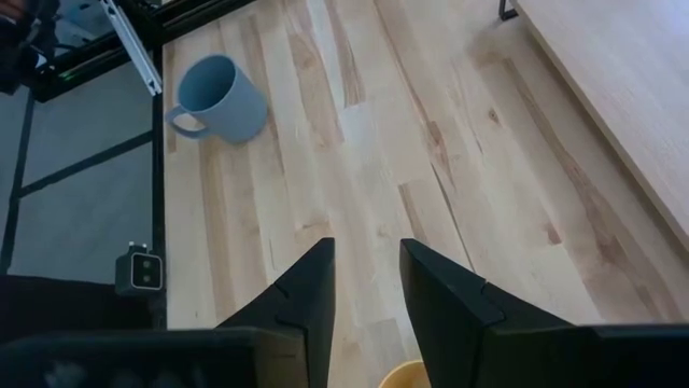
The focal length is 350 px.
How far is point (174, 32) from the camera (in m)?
0.616
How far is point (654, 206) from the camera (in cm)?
32.2
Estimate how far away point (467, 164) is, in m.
0.389
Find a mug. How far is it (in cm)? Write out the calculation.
Pixel: (238, 101)
Endpoints: (184, 76), (247, 139)
Size in pixels = sqrt((247 - 184)^2 + (139 - 76)^2) = 89 px
Real size ≈ 11.0 cm
Distance = focal length * real size / size in pixels = 350 * 11.0 / 89 = 43.3 cm
